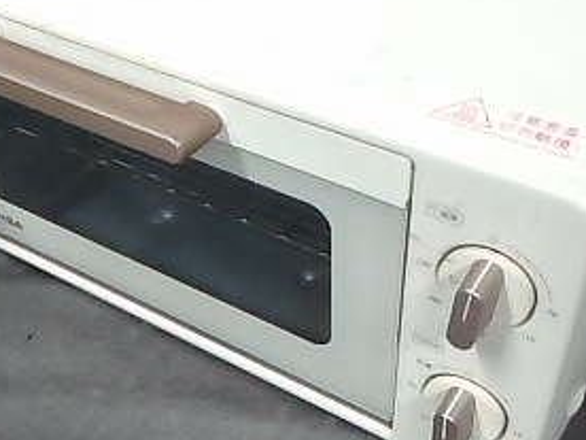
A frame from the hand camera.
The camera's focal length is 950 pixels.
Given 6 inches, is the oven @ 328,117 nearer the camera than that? no
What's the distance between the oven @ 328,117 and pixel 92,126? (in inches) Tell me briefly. The vector from the oven @ 328,117 to pixel 92,126 has a length of 3.9 inches.
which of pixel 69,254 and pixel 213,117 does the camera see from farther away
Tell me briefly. In this photo, of pixel 69,254 and pixel 213,117, the more distant one is pixel 69,254.
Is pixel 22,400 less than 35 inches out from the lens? yes
